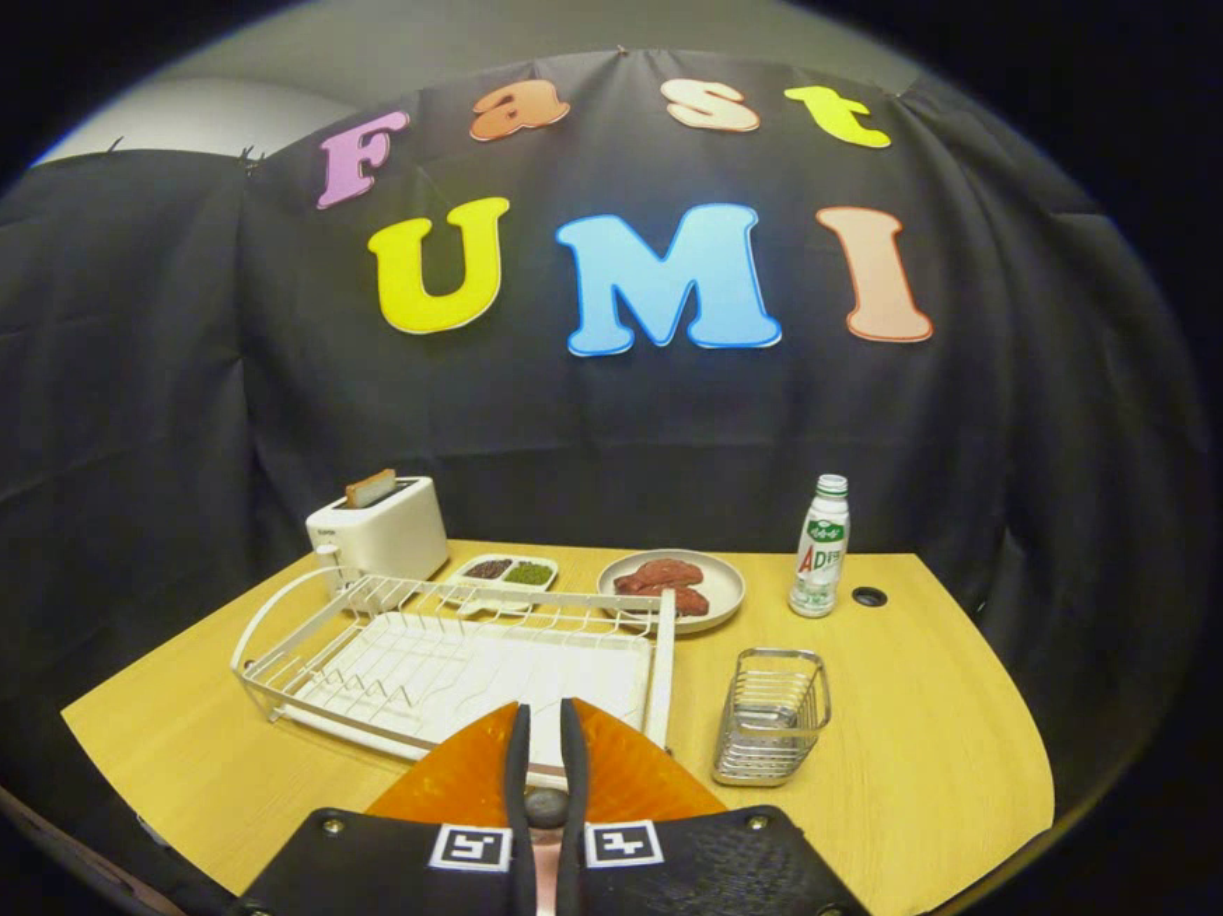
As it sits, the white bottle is 7 in tall.
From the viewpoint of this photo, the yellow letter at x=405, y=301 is 29 in away.
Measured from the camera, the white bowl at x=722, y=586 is 23 in away.
